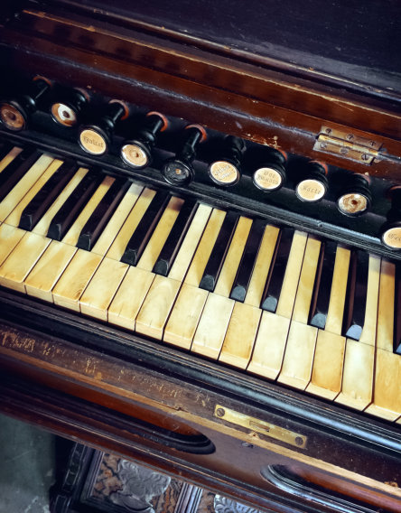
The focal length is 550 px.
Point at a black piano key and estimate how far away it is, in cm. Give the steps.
Location: (322, 285)
Opposite edges: (316, 327), (330, 241)
Apparent size = √((330 − 316)² + (327 − 241)²) = 87 px
Actual size ≈ 7.0 cm
Distance = focal length × actual size ÷ apparent size = 550 × 7.0 ÷ 87 = 44.3 cm
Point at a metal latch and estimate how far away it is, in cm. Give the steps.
Location: (261, 426)
Opposite edges: (214, 409), (305, 443)
Apparent size = √((305 − 214)² + (443 − 409)²) = 97 px
Actual size ≈ 7.6 cm
Distance = focal length × actual size ÷ apparent size = 550 × 7.6 ÷ 97 = 43.1 cm
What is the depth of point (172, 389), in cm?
43.7
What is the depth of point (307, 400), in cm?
41.8
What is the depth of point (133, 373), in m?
0.44
